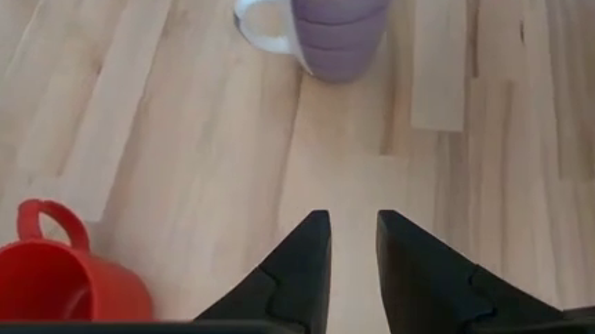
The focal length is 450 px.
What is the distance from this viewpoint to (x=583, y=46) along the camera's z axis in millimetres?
365

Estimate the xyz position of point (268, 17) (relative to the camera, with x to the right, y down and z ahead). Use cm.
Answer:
(-2.6, -13.8, 41.1)

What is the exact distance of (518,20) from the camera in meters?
0.38

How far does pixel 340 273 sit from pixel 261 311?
0.27 m

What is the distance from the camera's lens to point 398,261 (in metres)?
0.09

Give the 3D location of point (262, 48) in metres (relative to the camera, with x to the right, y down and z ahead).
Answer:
(-0.030, -0.105, 0.399)

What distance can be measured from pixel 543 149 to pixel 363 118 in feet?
0.46

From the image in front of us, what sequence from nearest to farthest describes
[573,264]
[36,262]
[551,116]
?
1. [36,262]
2. [573,264]
3. [551,116]

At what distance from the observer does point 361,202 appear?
1.115 ft

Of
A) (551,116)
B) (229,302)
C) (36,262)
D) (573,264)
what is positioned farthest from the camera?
(551,116)

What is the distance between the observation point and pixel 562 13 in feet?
1.24

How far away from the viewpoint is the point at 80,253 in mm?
259

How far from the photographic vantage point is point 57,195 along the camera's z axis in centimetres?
37.0

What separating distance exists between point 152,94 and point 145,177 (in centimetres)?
7.7

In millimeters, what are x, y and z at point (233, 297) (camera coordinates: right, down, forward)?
(-9, 19, 66)

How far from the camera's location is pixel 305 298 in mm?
65

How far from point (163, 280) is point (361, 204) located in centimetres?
15.6

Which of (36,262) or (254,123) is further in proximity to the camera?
(254,123)

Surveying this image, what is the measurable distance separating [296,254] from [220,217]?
0.902 ft

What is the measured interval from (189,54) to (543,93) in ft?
1.00

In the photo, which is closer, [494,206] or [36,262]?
[36,262]

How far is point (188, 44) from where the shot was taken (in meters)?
0.41
